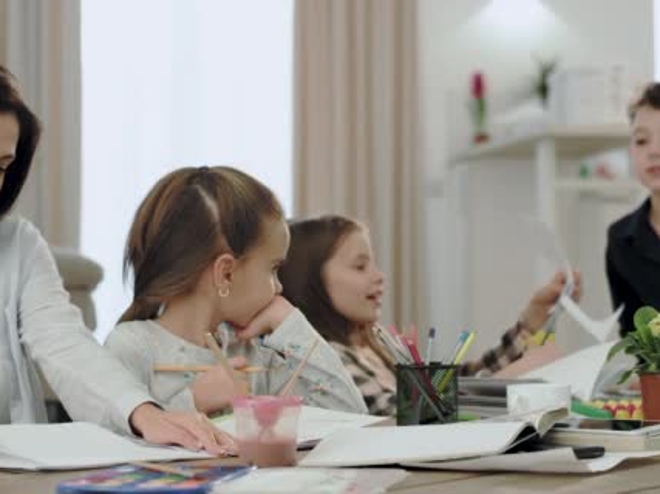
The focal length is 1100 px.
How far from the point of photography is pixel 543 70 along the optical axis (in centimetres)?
470

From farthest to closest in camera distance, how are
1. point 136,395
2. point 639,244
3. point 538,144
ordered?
point 538,144
point 639,244
point 136,395

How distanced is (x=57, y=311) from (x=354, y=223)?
86 cm

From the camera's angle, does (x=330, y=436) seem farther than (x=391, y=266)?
No

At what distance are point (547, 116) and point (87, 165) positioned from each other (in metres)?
1.75

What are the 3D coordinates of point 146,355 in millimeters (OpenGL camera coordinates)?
(-269, -159, -1606)

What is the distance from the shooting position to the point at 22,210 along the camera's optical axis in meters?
3.89

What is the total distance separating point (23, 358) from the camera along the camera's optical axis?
1591mm

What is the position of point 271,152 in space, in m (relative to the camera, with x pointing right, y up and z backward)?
(-0.24, 0.38, -4.40)

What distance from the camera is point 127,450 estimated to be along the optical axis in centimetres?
109

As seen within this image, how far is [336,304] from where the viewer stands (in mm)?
2198

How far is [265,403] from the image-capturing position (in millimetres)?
1007

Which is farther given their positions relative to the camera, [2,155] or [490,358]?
[490,358]

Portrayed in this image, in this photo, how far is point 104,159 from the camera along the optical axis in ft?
13.5

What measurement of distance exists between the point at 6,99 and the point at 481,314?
11.3ft

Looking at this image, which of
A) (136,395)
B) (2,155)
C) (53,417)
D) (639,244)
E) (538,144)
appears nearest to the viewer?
(136,395)

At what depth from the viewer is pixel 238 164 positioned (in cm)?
434

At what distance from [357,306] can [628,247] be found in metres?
0.83

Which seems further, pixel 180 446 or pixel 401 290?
pixel 401 290

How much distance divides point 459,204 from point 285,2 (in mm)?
1126

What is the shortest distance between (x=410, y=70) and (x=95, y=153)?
1.33 metres

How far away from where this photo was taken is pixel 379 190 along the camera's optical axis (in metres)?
4.49

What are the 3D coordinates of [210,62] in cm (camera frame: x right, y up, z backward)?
(-47, 73, -432)
